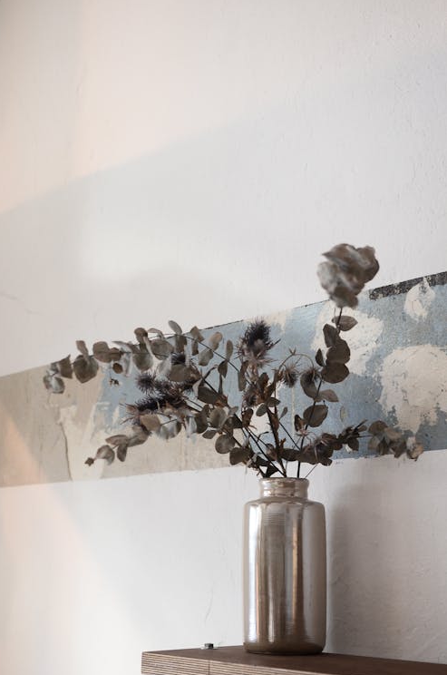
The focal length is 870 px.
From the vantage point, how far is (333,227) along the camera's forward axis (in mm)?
1476

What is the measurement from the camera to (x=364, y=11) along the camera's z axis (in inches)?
58.8

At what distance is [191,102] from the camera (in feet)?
5.92

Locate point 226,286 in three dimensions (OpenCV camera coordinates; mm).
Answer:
(5, -96, 1640)

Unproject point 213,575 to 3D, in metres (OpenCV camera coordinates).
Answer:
(-0.02, 0.42, 1.55)

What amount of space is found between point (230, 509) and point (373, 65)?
80 cm

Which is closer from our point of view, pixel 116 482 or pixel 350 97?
pixel 350 97

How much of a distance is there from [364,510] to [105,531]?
652 millimetres

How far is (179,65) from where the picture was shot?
6.06ft

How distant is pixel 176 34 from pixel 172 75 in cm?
9

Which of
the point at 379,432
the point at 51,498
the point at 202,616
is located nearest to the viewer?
the point at 379,432

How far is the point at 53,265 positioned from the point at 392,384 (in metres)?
1.03

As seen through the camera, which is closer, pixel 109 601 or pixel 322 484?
pixel 322 484

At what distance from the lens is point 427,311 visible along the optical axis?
4.27ft

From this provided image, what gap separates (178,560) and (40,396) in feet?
1.96

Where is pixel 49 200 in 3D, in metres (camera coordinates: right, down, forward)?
(-0.43, -0.33, 2.14)

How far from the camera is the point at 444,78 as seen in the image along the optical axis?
1.36 m

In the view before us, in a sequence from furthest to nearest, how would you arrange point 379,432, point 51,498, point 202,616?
point 51,498 > point 202,616 > point 379,432

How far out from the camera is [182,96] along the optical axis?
6.00 ft

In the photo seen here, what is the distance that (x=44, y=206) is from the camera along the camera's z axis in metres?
2.15

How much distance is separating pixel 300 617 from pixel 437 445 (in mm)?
311

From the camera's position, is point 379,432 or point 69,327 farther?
point 69,327

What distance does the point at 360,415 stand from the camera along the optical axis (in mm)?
1360
